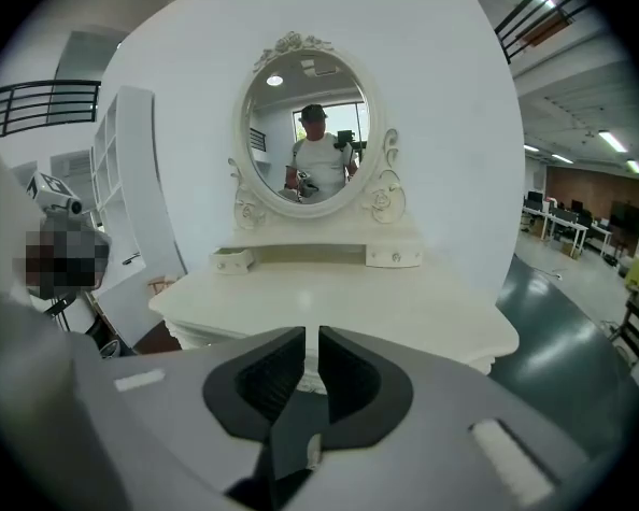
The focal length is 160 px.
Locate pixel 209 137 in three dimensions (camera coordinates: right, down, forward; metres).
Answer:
(-0.513, -0.553, 0.564)

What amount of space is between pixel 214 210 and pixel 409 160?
879 mm

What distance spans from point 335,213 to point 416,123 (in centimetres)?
43.6

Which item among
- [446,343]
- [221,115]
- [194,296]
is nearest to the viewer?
[446,343]

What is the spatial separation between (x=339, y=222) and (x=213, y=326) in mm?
508

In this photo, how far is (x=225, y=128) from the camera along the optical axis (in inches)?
20.93

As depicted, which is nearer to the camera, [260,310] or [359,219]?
[260,310]

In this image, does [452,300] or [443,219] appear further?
[443,219]

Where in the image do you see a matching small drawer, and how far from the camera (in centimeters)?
(392, 257), 47.9 centimeters

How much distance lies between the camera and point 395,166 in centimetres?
47.6

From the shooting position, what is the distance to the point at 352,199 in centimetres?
53.6

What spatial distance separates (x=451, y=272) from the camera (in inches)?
16.46

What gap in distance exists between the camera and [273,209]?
1.978 feet

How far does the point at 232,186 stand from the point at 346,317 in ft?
2.27

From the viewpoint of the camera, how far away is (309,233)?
1.911 feet

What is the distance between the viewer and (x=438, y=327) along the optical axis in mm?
265

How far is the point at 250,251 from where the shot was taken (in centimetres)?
56.6

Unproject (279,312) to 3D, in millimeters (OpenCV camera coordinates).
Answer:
(-93, 133, 360)
